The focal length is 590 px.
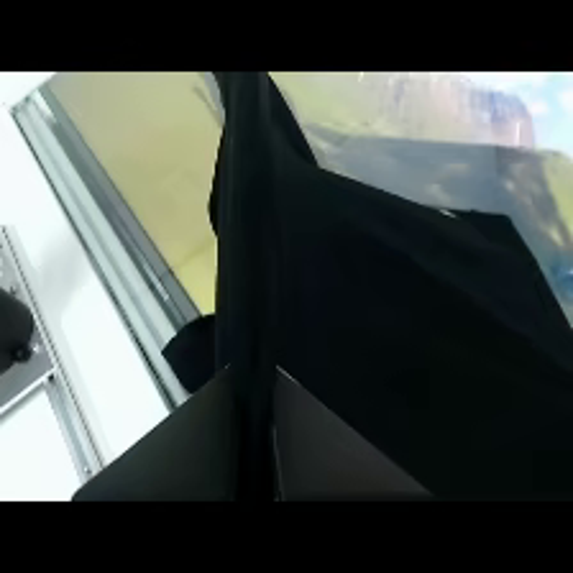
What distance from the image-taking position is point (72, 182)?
2.669 ft

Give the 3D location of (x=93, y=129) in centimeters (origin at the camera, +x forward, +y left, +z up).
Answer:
(86.8, 23.0, 27.9)

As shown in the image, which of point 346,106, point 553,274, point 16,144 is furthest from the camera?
point 16,144

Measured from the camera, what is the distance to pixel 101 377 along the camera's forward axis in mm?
603

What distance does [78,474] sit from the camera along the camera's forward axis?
1.815 ft

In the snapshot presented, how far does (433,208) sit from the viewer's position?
0.549 meters

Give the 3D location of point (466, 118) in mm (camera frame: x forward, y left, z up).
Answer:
(587, -218, 198)

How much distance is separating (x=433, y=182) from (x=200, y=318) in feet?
0.858

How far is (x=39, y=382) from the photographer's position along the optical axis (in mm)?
634

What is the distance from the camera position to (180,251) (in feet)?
2.137

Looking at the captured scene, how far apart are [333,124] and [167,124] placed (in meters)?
0.246

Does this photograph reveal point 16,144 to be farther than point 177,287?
Yes

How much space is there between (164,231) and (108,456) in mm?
267

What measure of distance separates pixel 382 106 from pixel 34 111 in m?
0.609

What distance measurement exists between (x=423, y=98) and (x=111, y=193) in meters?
0.397

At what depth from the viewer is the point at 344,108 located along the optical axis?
66.9cm

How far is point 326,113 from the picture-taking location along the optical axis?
67.7 centimetres

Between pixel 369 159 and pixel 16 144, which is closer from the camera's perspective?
pixel 369 159

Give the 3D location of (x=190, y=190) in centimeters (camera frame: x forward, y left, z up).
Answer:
(69.9, 6.9, 15.2)

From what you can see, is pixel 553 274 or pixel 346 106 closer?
pixel 553 274

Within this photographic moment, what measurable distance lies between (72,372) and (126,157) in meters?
0.323

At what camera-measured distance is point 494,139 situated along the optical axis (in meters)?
0.561

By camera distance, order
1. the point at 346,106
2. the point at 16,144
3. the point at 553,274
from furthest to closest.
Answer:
the point at 16,144
the point at 346,106
the point at 553,274
